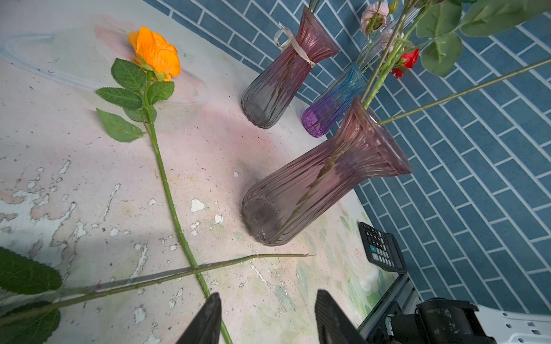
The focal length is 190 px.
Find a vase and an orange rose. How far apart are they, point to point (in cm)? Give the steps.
Vase: at (285, 201), depth ≈ 26.7 cm
Orange rose: at (155, 53), depth ≈ 29.0 cm
Gap in the image plane ≈ 28.4 cm
Depth gap = 29.0 - 26.7 = 2.3 cm
Distance = √(gap in the image plane² + depth gap²) = √(28.4² + 2.3²) = 28.5 cm
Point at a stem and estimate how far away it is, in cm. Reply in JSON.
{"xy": [50, 307], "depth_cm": 14.3}
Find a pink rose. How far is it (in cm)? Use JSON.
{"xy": [379, 18], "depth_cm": 57.6}
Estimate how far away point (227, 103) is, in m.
0.439
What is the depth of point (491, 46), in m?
0.545
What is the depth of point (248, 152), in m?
0.405
